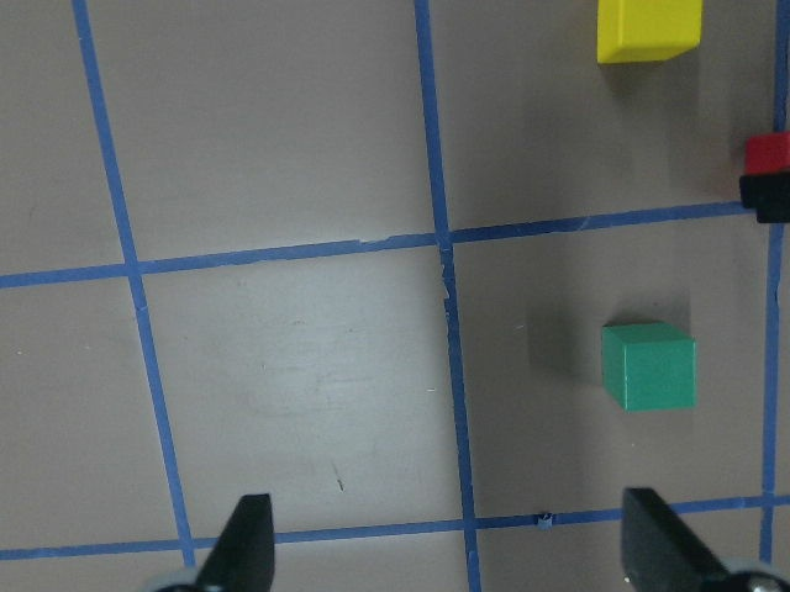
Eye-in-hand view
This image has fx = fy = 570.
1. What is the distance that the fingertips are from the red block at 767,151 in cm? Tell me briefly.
Estimated at 35.8cm.
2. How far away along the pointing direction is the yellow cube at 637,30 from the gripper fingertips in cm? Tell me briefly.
21.2cm more.
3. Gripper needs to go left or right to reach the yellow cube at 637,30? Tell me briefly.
Confirmed: right.
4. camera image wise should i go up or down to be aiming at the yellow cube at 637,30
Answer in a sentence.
I'd say up.
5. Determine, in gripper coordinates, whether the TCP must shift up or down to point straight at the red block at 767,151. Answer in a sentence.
It's up.
